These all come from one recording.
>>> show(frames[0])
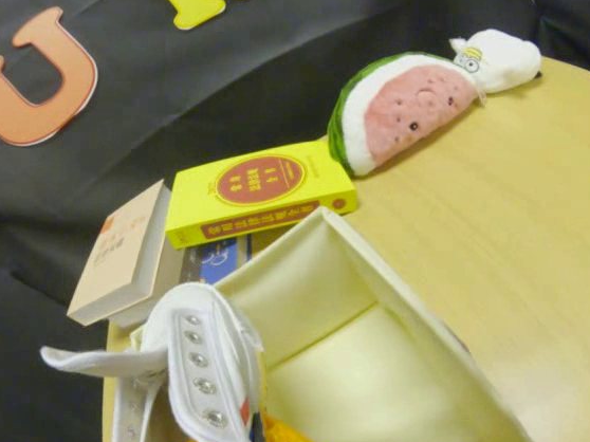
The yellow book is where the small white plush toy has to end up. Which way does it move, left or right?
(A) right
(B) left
(B) left
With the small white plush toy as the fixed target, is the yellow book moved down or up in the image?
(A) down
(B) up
(B) up
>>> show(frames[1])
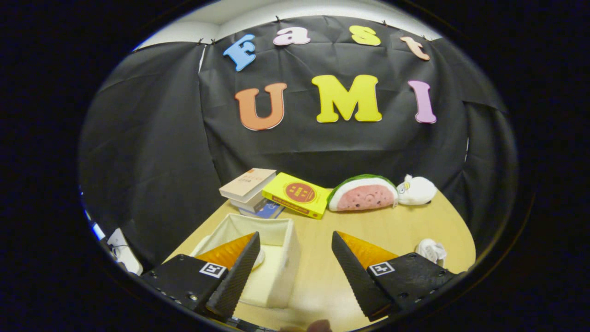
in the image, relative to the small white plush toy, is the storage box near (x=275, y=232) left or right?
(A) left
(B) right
(A) left
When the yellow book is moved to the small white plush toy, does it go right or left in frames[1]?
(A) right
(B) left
(A) right
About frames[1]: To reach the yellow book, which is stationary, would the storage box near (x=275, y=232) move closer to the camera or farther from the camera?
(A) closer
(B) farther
(B) farther
